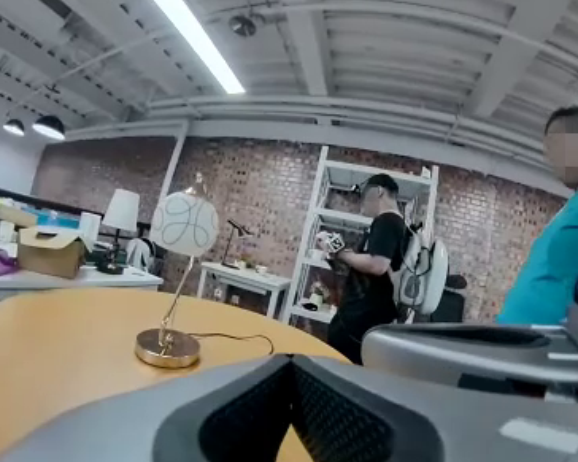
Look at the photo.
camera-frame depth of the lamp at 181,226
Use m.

0.40

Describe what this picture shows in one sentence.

A wide-angle view of a workshop-like room with brick walls, showing a gold-based lamp on a wooden-coloured table, a person in black by a white shelf, someone in a teal shirt at the right edge, and dark gripper parts at the bottom.

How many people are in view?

There are two people in view.

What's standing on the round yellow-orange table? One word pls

Lamp

